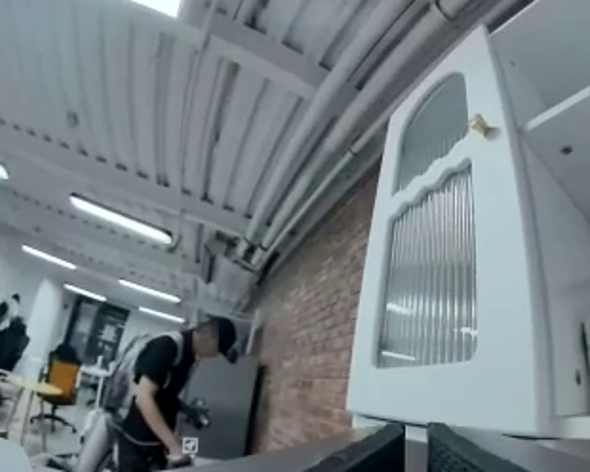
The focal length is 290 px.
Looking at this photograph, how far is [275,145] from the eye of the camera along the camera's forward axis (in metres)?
2.258

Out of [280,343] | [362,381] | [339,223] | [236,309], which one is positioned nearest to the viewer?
[362,381]

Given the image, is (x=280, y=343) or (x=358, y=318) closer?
(x=358, y=318)

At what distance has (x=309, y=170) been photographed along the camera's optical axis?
179.6 centimetres

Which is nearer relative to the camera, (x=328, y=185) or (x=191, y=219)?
(x=328, y=185)

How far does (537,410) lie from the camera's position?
12.0 centimetres

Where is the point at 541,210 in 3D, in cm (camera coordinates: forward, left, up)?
(21.3, -23.3, 3.6)

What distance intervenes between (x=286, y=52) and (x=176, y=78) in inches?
33.51

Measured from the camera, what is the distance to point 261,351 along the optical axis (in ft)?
8.275

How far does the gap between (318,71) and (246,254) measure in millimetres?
1987

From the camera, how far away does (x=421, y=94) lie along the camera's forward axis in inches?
21.94

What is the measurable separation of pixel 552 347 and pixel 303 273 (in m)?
1.981

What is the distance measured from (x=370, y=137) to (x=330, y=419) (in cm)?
133.4

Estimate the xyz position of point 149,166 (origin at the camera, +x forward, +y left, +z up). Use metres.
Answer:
(2.897, 1.418, 0.677)

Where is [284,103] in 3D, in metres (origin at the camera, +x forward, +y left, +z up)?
(1.914, 0.101, 0.858)

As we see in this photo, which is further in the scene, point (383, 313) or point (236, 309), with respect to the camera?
point (236, 309)

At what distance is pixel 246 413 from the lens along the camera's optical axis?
2.046m

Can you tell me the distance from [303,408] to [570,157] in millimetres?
1445

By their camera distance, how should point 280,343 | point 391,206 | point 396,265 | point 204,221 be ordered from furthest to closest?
point 204,221, point 280,343, point 391,206, point 396,265

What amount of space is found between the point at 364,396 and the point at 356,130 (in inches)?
56.48

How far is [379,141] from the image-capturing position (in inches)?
58.69

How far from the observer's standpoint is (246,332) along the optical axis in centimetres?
309.9

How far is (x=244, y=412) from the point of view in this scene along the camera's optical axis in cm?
204.5
